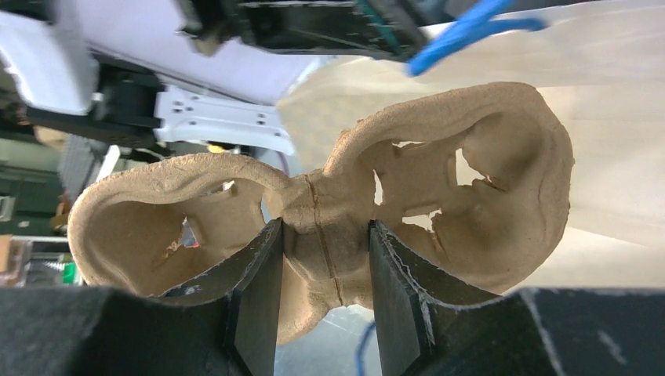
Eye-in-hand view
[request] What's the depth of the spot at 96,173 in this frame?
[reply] Roughly 68.4 centimeters.
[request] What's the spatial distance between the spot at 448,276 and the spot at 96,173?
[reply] About 78.7 centimeters.
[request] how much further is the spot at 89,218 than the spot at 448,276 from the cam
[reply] Roughly 4.5 centimeters.
